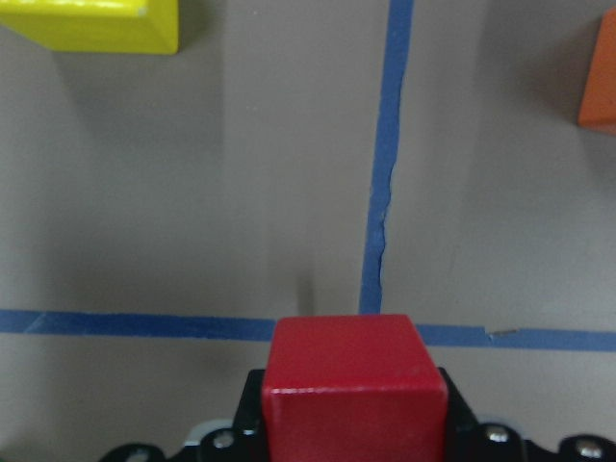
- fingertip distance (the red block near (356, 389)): 4 cm
